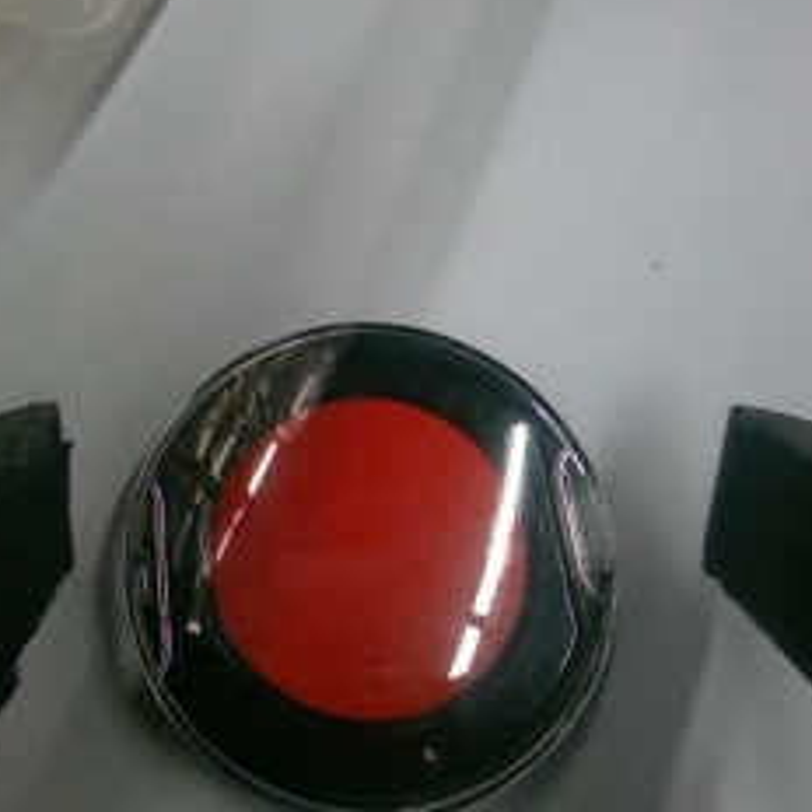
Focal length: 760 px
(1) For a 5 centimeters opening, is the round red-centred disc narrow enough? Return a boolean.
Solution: true
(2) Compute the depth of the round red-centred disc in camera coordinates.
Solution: about 9.8 centimeters
